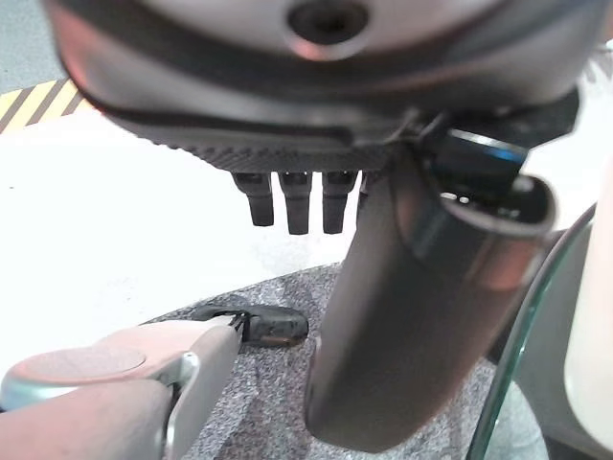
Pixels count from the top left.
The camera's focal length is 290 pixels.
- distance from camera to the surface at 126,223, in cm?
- 53.1cm
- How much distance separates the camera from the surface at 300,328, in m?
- 0.496m
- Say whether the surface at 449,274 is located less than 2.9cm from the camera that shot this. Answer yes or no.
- no
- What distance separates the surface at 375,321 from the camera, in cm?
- 7.3cm
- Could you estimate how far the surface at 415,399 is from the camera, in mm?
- 81mm
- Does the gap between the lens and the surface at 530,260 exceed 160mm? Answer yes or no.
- no
